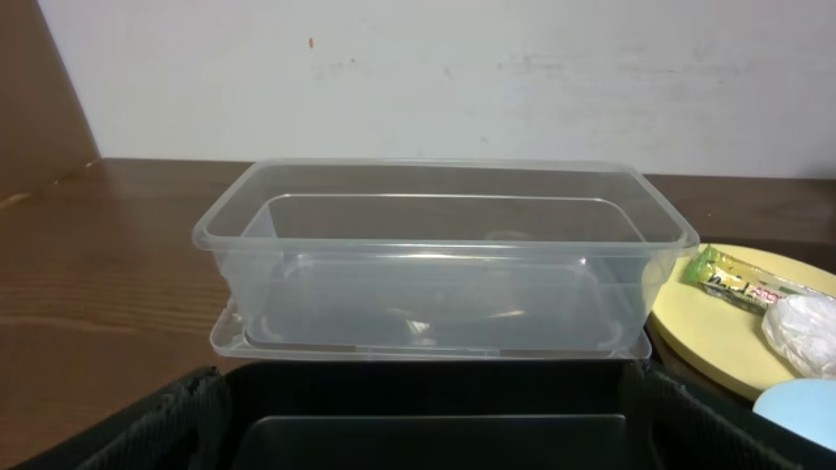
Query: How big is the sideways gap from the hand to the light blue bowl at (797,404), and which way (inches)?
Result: right by 8.1
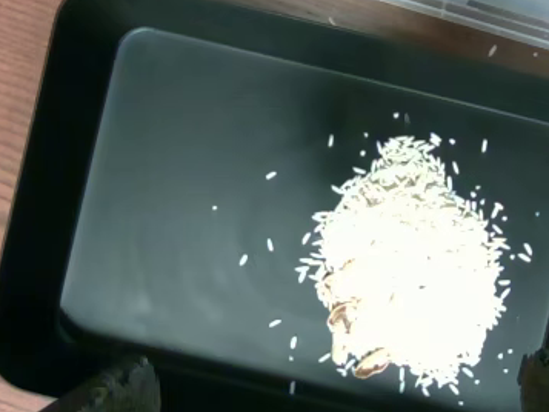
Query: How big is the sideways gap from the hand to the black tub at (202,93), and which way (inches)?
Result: left by 2.6
